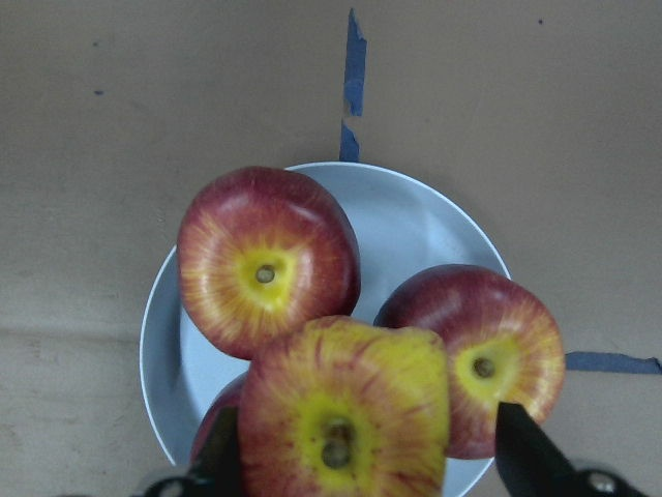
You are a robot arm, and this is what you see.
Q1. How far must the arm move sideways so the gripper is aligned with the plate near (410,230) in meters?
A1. right by 0.03 meters

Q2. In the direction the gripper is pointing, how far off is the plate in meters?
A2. 0.10 meters

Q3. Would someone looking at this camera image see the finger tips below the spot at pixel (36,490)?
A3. no

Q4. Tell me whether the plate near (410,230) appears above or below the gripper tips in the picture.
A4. above

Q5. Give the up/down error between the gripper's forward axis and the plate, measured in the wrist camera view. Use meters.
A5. up by 0.06 meters

